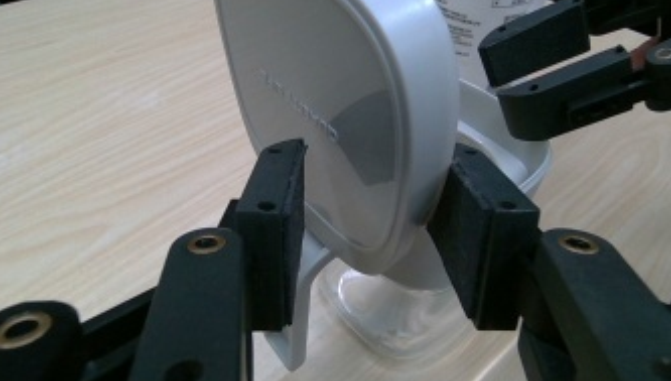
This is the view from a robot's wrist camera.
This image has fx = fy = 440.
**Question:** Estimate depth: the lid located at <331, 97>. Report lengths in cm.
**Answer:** About 9.2 centimetres

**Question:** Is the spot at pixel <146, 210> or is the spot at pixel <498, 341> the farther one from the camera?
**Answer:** The spot at pixel <146, 210>

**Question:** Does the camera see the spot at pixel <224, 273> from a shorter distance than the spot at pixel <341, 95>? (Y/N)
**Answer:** Y

